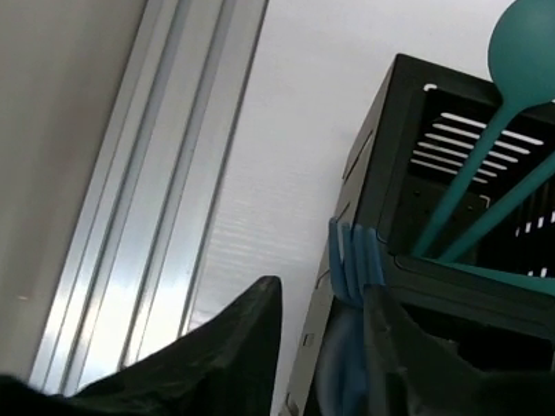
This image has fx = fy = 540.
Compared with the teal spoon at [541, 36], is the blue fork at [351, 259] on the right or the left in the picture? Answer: left
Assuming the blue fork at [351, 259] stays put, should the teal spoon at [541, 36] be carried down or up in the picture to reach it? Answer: down
